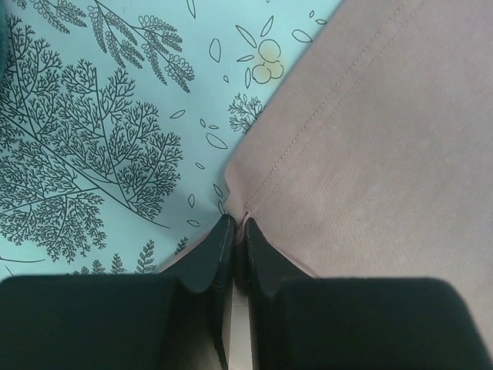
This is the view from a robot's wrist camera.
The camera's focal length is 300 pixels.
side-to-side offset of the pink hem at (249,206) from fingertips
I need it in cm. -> right 0.6 centimetres
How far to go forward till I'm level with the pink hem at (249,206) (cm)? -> 0.7 centimetres
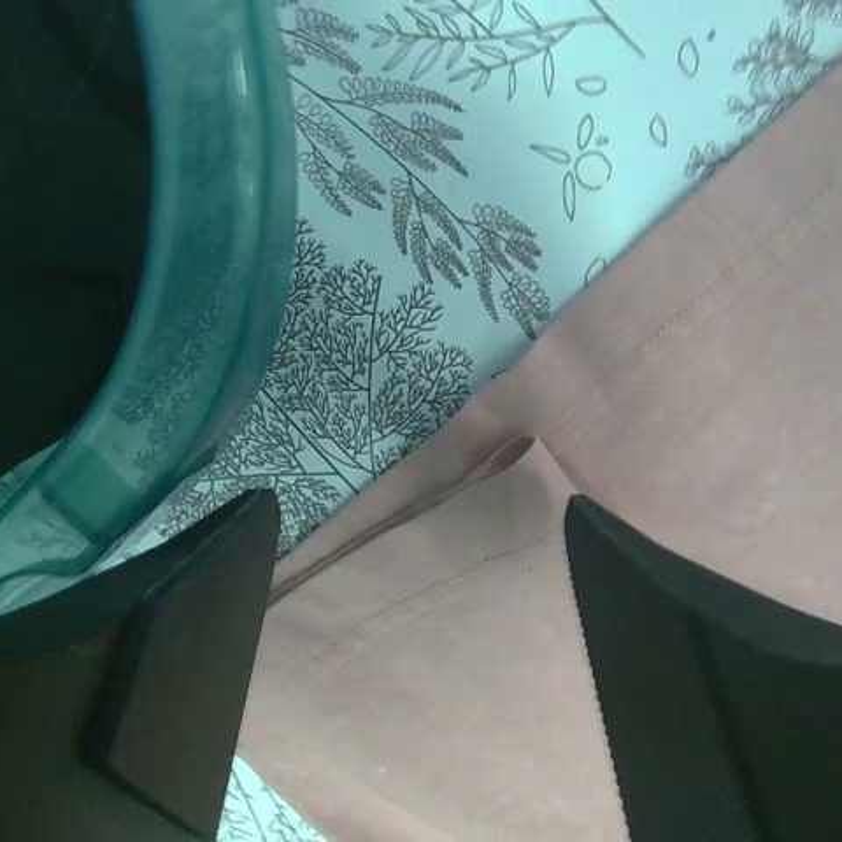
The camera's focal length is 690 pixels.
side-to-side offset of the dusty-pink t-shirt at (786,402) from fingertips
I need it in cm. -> right 9.0 centimetres
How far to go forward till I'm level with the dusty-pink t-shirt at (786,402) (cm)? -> 3.0 centimetres
